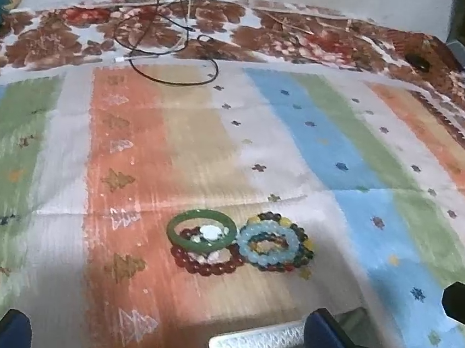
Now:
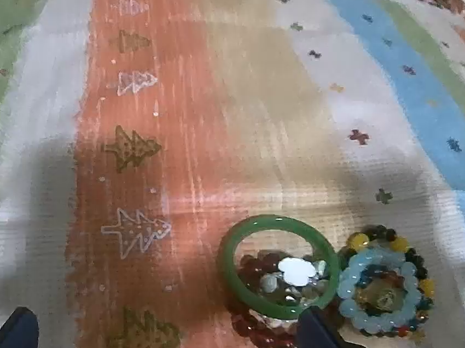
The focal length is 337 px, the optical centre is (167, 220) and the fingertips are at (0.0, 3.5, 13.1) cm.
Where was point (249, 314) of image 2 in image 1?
[184, 255]
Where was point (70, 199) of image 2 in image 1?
[84, 204]
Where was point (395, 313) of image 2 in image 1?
[280, 256]
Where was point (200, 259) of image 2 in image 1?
[157, 231]
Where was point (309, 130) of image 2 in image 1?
[224, 166]
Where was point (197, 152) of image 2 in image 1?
[155, 181]
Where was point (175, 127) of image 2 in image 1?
[143, 169]
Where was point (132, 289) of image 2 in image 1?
[119, 244]
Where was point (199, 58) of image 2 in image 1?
[158, 131]
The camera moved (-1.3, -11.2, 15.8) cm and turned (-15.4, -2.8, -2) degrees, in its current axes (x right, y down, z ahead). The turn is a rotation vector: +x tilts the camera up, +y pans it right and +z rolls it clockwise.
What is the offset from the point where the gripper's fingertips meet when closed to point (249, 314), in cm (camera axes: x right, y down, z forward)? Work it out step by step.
Same point in image 1: (184, 255)
Lens distortion: small
With the camera's turn undone = (184, 255) rotated by (15.4, 2.8, 2) degrees = (201, 165)
Shift in y = 165 - 314 = -149 px
Pixels from centre = 165 - 220 = -55 px
Depth = (focal length * move down - pixels from centre * move ahead) / shift = (337 * (-11.2) - (-55) * 15.8) / (-149) = (-3774.4 - (-869)) / (-149) = -2905.4 / (-149) = 19.5 cm
Right of the camera: about 4.9 cm
Down from the camera: about 5.8 cm
Offset = (right, down, depth) - fingertips = (4.9, 5.8, 19.5) - (0.0, 3.5, 13.1) = (4.9, 2.3, 6.4) cm
Between the fingers? no
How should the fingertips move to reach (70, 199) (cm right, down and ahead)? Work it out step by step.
Same point in image 1: (84, 204)
Lens distortion: small
With the camera's turn undone = (84, 204) rotated by (15.4, 2.8, 2) degrees = (100, 108)
Shift in y = 108 - 199 = -91 px
Pixels from centre = 108 - 220 = -112 px
Depth = (focal length * move down - pixels from centre * move ahead) / shift = (337 * (-11.2) - (-112) * 15.8) / (-91) = (-3774.4 - (-1769.6)) / (-91) = -2004.8 / (-91) = 22.0 cm
Right of the camera: about -6.5 cm
Down from the camera: about -1.4 cm
Offset = (right, down, depth) - fingertips = (-6.5, -1.4, 22.0) - (0.0, 3.5, 13.1) = (-6.5, -4.9, 8.9) cm
Between the fingers? no
